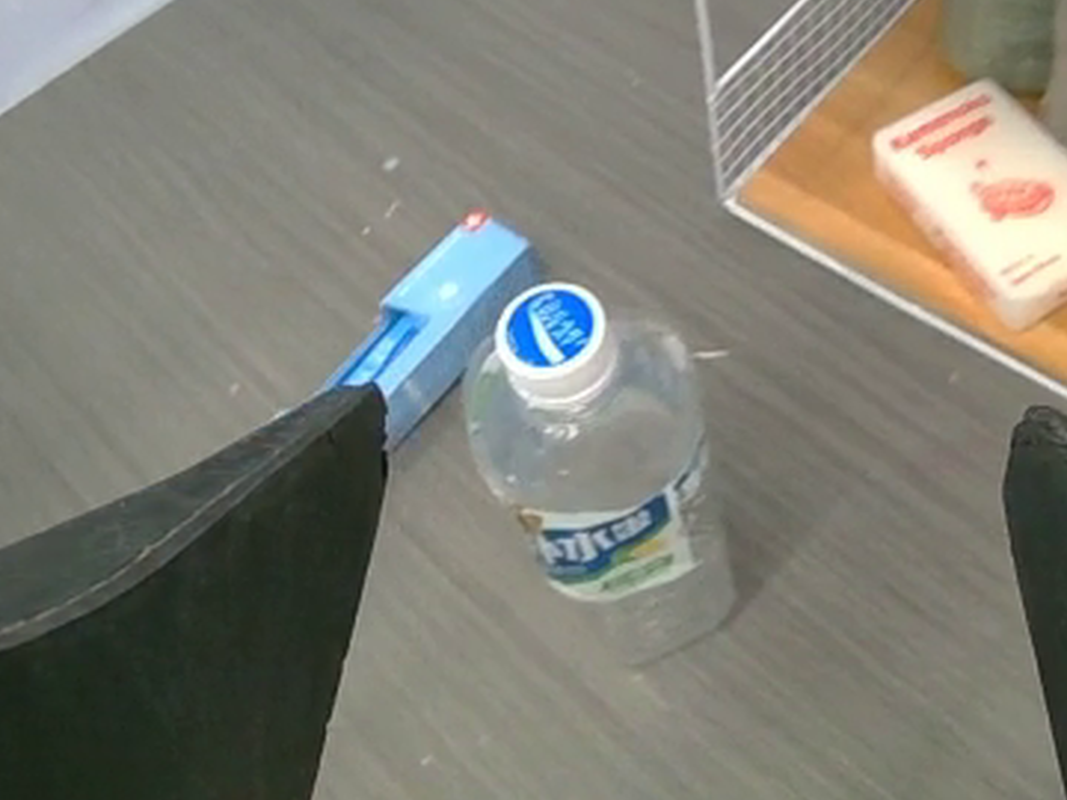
- The bottle at pixel (582, 395) is the goal; which way does the small blue box at pixel (446, 306) move relative to the camera: farther or closer?
= closer
- Imagine sliding the small blue box at pixel (446, 306) to where the blue label at pixel (549, 327) is: how far left/right, up/down and forward/back does it go, by the camera's axes? (in metres) Count right and up and forward as positive.
= [0.075, -0.001, -0.210]
- Quick check: is the blue label at pixel (549, 327) more than 0.053 metres wide? (Y/N)
= N.
